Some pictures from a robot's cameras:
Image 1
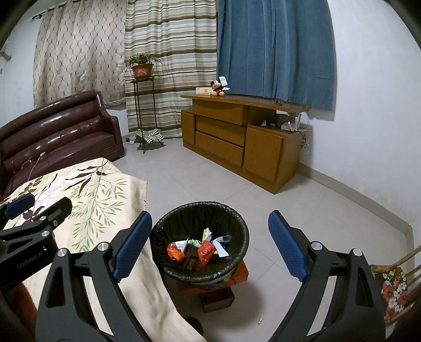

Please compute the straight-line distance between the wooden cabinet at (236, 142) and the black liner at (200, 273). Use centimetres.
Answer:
118
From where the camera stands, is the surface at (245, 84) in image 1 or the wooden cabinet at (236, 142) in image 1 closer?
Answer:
wooden cabinet at (236, 142) in image 1
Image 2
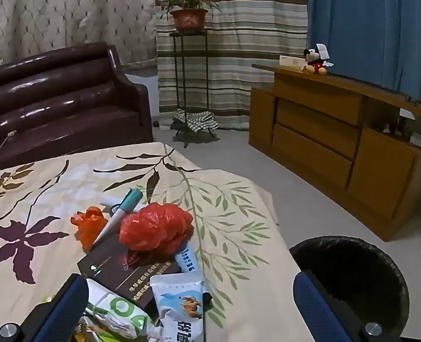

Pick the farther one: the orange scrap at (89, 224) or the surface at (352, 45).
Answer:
surface at (352, 45)
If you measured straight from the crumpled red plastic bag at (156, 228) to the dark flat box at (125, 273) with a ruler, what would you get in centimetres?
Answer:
5
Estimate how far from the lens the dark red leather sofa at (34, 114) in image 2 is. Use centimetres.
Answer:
165
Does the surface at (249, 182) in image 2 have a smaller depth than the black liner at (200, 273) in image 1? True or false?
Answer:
false
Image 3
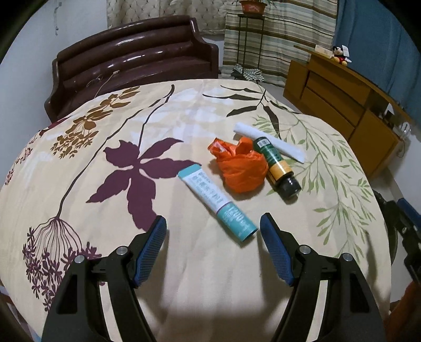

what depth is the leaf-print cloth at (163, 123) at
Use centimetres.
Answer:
21
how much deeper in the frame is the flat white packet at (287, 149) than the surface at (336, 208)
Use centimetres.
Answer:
4
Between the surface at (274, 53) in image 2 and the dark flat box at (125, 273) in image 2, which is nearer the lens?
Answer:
dark flat box at (125, 273) in image 2
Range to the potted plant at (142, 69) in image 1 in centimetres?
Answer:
154
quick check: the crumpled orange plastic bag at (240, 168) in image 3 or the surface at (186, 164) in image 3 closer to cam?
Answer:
crumpled orange plastic bag at (240, 168) in image 3
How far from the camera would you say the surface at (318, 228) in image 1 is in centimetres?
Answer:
90
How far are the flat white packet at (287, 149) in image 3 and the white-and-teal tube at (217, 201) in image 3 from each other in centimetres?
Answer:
11
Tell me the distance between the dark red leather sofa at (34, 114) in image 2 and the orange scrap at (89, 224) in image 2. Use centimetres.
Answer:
198
